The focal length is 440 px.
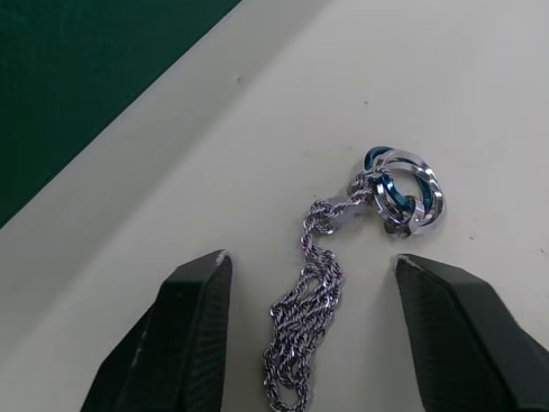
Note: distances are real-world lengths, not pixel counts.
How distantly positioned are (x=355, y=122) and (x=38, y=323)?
0.09 m

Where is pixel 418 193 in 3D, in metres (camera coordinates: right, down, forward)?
(0.037, -0.003, 0.113)

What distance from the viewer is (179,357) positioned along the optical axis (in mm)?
61

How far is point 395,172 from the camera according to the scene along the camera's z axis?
0.378ft

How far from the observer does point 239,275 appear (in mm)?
102

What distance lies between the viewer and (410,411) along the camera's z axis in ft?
0.29

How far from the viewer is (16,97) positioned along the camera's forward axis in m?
0.09

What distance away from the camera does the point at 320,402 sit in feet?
0.29

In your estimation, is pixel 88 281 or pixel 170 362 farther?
pixel 88 281

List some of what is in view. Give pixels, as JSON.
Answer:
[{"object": "silver chain", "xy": [308, 311]}]

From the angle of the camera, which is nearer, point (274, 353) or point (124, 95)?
point (274, 353)

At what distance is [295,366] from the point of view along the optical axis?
3.62 inches

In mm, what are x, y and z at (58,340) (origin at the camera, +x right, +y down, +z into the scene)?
(-47, 29, 94)

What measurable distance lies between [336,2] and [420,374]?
4.76 inches

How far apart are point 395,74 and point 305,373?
0.298ft

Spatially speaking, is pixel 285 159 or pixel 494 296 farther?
pixel 285 159

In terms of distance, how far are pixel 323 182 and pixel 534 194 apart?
2.20 inches

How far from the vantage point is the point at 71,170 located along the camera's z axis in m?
0.12
